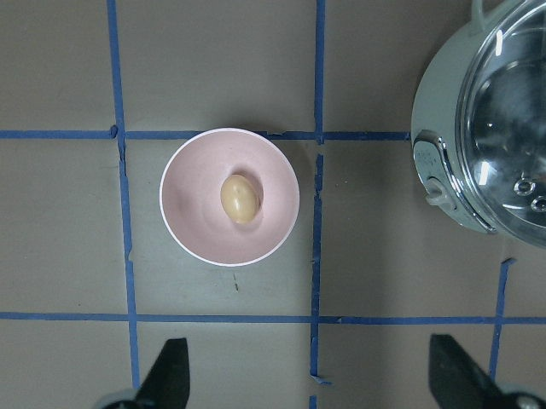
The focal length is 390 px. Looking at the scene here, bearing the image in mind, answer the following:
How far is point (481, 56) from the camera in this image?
32.4 cm

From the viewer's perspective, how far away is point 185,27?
1.478 feet

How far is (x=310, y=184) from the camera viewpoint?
0.481m

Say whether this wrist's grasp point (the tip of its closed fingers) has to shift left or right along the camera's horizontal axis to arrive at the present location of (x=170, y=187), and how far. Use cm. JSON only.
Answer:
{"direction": "left", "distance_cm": 12.8}

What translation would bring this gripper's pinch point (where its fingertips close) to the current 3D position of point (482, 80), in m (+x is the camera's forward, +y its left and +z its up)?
(0.172, -0.162, 0.163)

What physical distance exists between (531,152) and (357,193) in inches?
7.26

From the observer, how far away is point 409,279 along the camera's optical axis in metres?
0.499

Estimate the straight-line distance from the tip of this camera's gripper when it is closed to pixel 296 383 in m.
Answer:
0.411

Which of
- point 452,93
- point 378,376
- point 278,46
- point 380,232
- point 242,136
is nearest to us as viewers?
point 452,93

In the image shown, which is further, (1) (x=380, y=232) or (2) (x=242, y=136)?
(1) (x=380, y=232)

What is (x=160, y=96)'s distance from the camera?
1.525 ft

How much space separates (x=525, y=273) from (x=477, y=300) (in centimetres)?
6.8

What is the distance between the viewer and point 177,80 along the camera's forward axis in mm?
461

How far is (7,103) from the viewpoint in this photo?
0.469m

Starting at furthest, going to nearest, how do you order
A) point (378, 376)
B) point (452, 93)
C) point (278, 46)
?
point (378, 376) > point (278, 46) > point (452, 93)

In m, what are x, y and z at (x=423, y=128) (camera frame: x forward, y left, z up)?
(0.405, -0.151, 0.078)

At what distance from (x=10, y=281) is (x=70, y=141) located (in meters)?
0.204

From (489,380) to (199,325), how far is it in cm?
44.6

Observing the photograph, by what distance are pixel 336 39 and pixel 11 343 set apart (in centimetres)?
57.0

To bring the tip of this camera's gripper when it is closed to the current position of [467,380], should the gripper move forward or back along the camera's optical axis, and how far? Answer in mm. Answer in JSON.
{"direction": "back", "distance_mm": 44}

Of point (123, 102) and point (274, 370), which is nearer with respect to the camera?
point (123, 102)

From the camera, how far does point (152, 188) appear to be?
0.485 metres

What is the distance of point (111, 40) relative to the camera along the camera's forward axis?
0.454 meters

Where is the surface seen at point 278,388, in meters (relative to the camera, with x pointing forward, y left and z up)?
(0.530, -0.002, -0.249)

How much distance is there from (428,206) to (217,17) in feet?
1.096

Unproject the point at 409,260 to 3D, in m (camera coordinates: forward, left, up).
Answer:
(0.495, -0.166, -0.071)

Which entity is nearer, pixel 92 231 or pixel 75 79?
pixel 75 79
